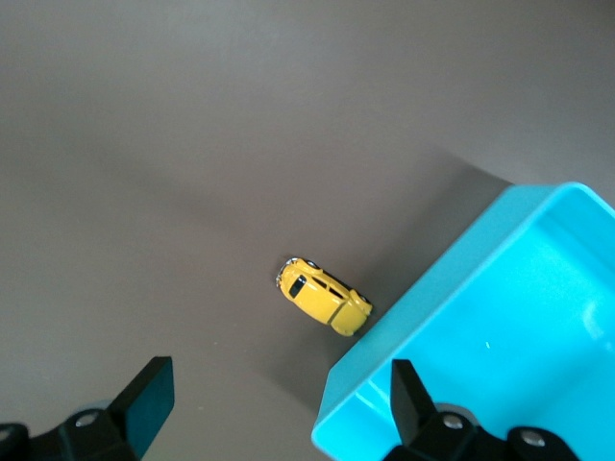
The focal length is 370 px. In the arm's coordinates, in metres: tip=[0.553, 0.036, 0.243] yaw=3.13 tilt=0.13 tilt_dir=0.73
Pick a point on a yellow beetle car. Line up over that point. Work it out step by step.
Yellow beetle car: pixel (325, 298)
Going straight down, the gripper lands at: (319, 239)
Gap right in the image ≈ 0.008 m
Gap up in the image ≈ -0.056 m
Image right, in the arm's axes = (cos(yaw), sin(yaw)) = (cos(3.13), sin(3.13)) = (-1.000, 0.012)
Image up, in the arm's axes = (-sin(yaw), cos(yaw)) = (-0.012, -1.000)
Move = gap right × image right + gap up × image up = 0.008 × (-1.000, 0.012) + (-0.056) × (-0.012, -1.000) = (-0.007, 0.056) m
Goal = tip + move = (0.553, 0.036) + (-0.007, 0.056) = (0.546, 0.092) m
Distance to move = √((-0.007)² + 0.056²) = 0.056 m
Lined up to begin with (within 0.02 m)? 0.056 ≥ 0.02, so no
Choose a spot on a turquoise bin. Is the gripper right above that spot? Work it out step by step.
Turquoise bin: pixel (504, 328)
Going straight down, the gripper lands at: (319, 239)
Gap right in the image ≈ 0.208 m
Gap up in the image ≈ -0.102 m
Image right, in the arm's axes = (cos(yaw), sin(yaw)) = (cos(3.13), sin(3.13)) = (-1.000, 0.012)
Image up, in the arm's axes = (-sin(yaw), cos(yaw)) = (-0.012, -1.000)
Move = gap right × image right + gap up × image up = 0.208 × (-1.000, 0.012) + (-0.102) × (-0.012, -1.000) = (-0.207, 0.104) m
Goal = tip + move = (0.553, 0.036) + (-0.207, 0.104) = (0.346, 0.140) m
Distance to move = √((-0.207)² + 0.104²) = 0.232 m
Lined up (within 0.02 m)? 0.232 ≥ 0.02, so no
